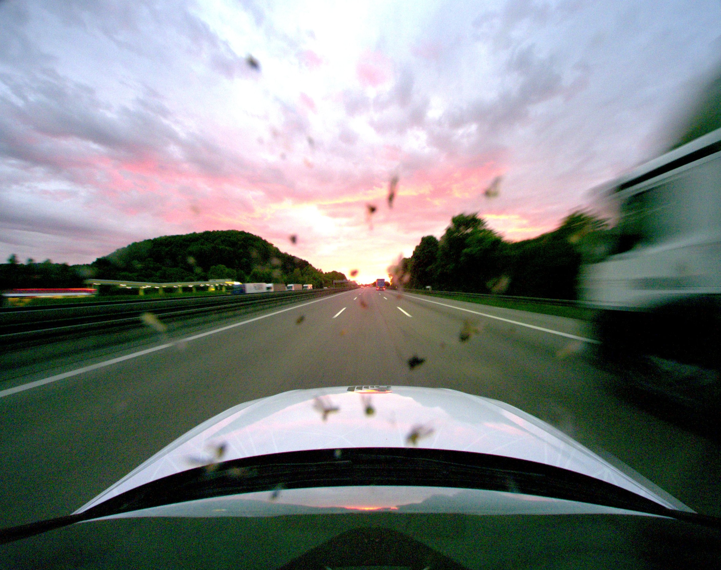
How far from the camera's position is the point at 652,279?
316 cm

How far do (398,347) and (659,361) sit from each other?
461 cm

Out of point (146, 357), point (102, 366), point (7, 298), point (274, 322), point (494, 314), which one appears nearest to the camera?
point (102, 366)

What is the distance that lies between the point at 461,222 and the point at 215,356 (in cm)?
3960

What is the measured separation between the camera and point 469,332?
8.78 metres

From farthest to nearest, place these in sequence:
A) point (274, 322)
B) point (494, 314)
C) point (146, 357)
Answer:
point (494, 314), point (274, 322), point (146, 357)

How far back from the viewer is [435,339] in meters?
7.68

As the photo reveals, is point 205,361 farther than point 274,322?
No

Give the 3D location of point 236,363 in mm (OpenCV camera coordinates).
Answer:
(-2613, 1600, 5472)

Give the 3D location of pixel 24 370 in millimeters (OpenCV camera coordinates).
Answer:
(-6535, 1643, 5172)

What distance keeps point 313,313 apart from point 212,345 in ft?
27.1

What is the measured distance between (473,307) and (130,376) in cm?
1765

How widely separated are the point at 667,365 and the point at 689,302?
806 mm

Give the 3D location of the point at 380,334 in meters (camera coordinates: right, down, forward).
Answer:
(0.47, 1.61, 8.62)

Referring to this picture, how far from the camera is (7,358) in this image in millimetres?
6062

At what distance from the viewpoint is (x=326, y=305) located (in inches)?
859

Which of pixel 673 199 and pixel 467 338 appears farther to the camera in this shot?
pixel 467 338

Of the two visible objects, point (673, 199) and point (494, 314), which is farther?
point (494, 314)

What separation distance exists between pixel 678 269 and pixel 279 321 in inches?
470

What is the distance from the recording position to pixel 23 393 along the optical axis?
3979mm

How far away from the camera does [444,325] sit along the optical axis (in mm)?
10513

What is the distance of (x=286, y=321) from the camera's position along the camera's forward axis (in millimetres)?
12391

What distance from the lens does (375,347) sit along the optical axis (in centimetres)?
690
